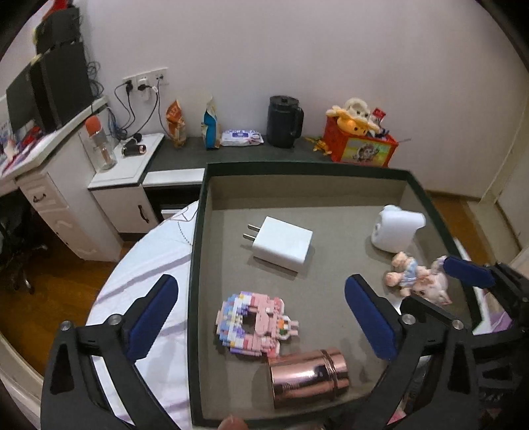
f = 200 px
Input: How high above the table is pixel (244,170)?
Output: 4.5 cm
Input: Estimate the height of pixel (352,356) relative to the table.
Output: 0.0 cm
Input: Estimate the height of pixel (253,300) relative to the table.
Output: 2.5 cm
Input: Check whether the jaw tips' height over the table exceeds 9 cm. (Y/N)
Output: N
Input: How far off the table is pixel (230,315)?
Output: 2.4 cm
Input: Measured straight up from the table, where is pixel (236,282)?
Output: 0.0 cm
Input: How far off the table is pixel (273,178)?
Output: 3.3 cm
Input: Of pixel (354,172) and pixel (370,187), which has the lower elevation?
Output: pixel (370,187)
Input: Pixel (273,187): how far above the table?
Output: 2.2 cm
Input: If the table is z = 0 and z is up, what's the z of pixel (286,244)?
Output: 2.3 cm
